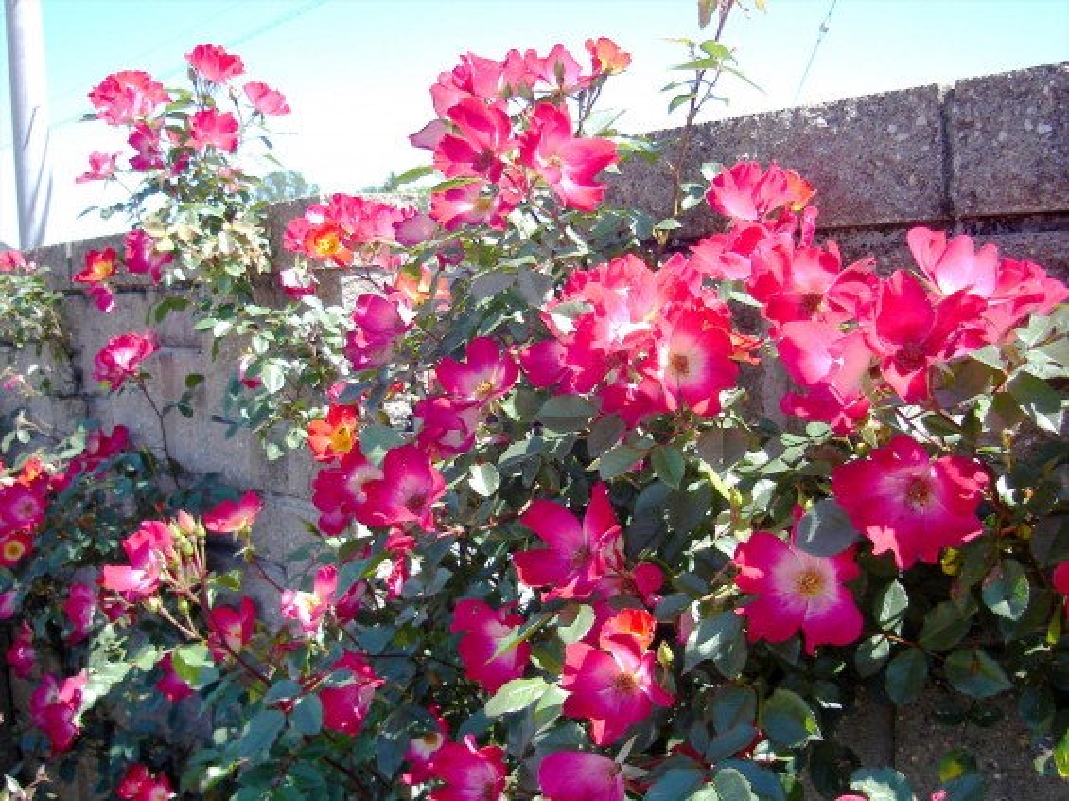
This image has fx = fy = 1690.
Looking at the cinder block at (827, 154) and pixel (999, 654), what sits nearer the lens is pixel (999, 654).
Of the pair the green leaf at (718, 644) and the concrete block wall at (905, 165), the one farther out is the concrete block wall.
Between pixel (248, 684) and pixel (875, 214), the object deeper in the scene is pixel (248, 684).
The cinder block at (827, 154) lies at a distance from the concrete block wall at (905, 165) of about 7 cm.
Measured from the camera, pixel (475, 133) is 114 cm away.
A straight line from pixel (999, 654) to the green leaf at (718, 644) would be 18 cm long.
